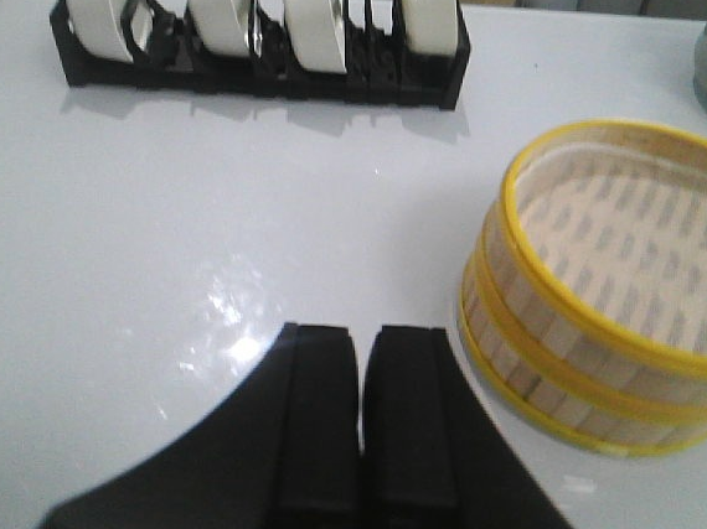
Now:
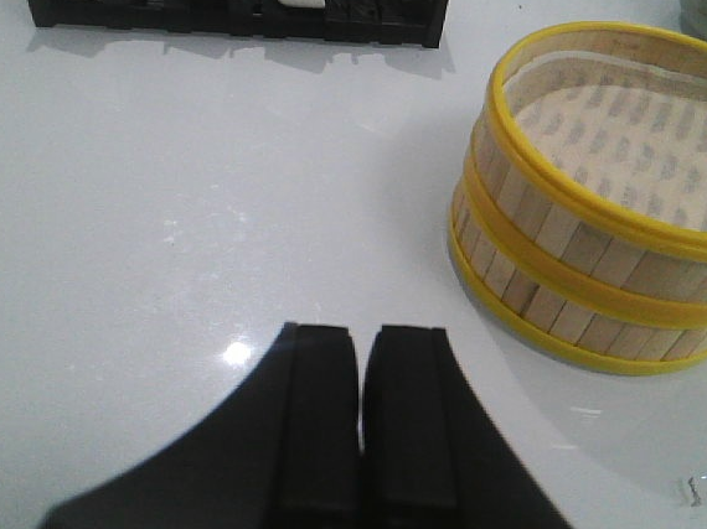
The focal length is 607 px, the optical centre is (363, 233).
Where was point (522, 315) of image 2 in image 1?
[526, 399]
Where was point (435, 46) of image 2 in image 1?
[452, 108]
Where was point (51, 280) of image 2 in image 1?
[84, 354]
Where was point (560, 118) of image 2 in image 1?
[567, 211]
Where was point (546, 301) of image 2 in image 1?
[549, 394]
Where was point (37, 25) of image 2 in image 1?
[70, 84]
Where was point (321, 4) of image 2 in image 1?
[343, 70]
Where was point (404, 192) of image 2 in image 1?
[417, 265]
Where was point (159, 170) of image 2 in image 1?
[185, 239]
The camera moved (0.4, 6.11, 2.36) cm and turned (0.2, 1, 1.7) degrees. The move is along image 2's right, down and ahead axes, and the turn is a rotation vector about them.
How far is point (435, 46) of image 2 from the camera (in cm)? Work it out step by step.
Match in image 1: (452, 108)
Lens distortion: small
Corrected for the turn = (452, 108) rotated by (-0.2, -1, -1.7) degrees = (437, 108)
Shift in y = 108 - 46 = 62 px
Pixels from centre = 108 - 233 = -125 px
Depth = (focal length * move down - pixels from centre * move ahead) / shift = (607 * 6.11 - (-125) * 2.36) / 62 = (3708.77 - (-295)) / 62 = 4003.77 / 62 = 64.6 cm
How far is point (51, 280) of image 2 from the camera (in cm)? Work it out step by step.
Match in image 1: (84, 354)
Lens distortion: small
Corrected for the turn = (84, 354) rotated by (-0.2, -1, -1.7) degrees = (75, 366)
Shift in y = 366 - 280 = 86 px
Pixels from centre = 366 - 233 = 133 px
Depth = (focal length * move down - pixels from centre * move ahead) / shift = (607 * 6.11 - 133 * 2.36) / 86 = (3708.77 - 313.88) / 86 = 3394.89 / 86 = 39.5 cm
